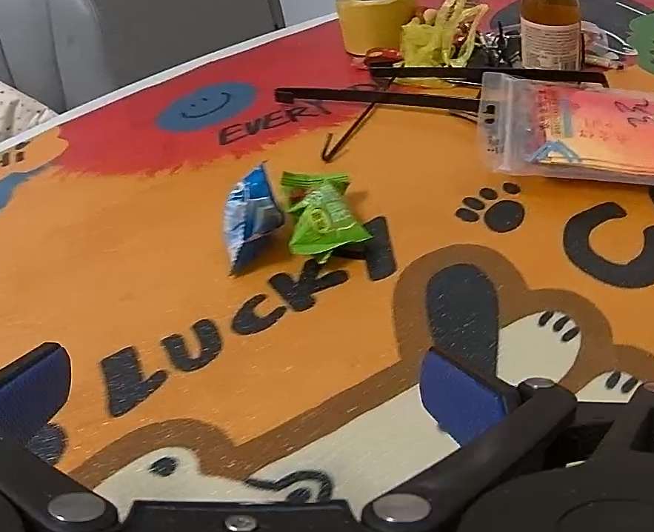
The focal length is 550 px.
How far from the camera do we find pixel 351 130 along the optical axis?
1.310 feet

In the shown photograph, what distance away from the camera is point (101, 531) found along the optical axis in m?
0.053

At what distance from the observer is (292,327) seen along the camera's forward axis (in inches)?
10.81

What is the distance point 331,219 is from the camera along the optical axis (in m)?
0.298

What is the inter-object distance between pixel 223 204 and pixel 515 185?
189 mm

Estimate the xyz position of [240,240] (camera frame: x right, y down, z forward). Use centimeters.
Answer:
(-4.6, -1.4, 29.6)

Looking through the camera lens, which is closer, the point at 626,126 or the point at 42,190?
the point at 626,126

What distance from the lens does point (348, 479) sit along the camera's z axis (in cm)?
21.0

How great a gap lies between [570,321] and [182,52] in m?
1.974

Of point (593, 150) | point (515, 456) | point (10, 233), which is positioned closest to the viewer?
point (515, 456)

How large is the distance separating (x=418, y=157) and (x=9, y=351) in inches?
11.35

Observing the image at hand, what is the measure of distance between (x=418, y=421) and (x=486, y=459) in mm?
157

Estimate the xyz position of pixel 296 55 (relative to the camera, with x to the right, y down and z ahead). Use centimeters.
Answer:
(-2.7, -21.4, 54.1)

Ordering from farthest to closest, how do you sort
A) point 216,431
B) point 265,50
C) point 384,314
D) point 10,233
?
point 265,50
point 10,233
point 384,314
point 216,431

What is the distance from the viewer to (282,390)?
0.248m

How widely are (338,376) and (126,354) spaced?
0.370 ft

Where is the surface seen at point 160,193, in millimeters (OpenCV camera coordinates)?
(-120, -52, 386)

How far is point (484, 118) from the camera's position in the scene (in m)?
0.347

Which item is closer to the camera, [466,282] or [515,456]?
[515,456]

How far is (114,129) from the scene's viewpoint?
489mm

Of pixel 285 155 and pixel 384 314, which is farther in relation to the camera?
pixel 285 155

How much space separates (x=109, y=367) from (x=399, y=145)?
240 millimetres

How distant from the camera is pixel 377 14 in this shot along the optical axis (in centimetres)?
47.3
